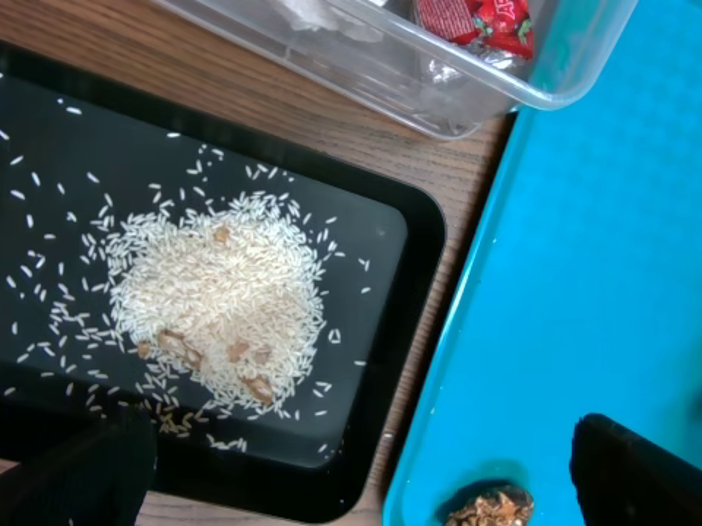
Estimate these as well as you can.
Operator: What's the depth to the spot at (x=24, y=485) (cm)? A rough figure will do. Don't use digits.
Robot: six centimetres
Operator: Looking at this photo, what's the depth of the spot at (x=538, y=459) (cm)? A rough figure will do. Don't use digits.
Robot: thirty centimetres
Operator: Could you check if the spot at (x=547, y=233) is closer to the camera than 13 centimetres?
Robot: no
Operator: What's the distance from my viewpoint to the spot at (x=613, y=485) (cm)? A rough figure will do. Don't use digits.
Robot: eight centimetres
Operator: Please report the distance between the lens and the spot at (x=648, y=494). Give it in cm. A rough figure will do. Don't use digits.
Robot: seven centimetres
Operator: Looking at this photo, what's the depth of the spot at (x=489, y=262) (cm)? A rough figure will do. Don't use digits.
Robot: twenty-nine centimetres
